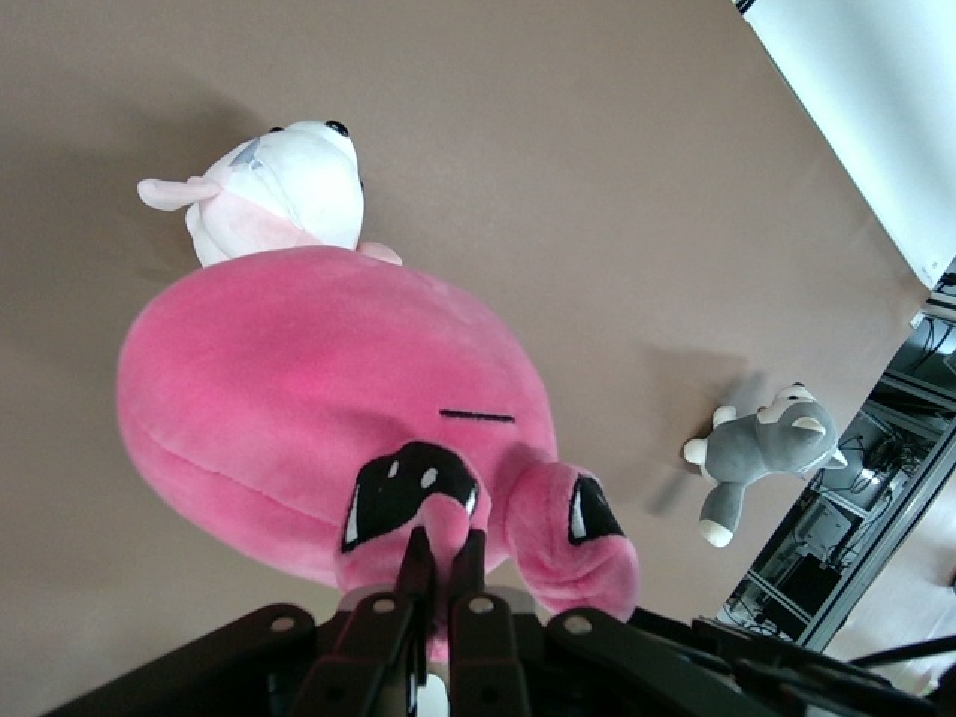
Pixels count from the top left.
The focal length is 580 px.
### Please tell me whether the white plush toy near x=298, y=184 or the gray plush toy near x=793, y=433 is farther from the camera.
The gray plush toy.

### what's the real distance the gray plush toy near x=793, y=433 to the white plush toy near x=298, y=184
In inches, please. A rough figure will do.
30 in.

